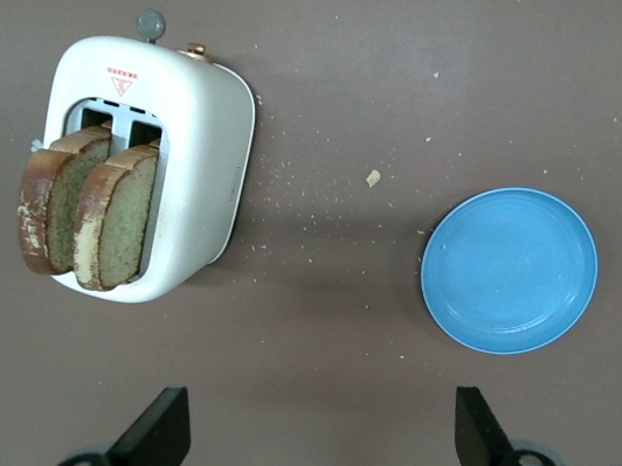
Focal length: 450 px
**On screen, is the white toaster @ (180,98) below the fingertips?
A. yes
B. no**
B. no

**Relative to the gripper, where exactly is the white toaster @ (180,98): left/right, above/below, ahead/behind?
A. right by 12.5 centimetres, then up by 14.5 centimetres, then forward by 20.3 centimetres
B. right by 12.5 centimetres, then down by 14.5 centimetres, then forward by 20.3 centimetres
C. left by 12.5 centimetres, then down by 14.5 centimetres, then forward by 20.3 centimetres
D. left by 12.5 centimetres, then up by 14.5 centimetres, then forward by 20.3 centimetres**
D. left by 12.5 centimetres, then up by 14.5 centimetres, then forward by 20.3 centimetres

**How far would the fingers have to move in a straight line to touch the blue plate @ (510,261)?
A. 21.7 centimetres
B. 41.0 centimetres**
B. 41.0 centimetres

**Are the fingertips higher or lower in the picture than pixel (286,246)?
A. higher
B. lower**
B. lower

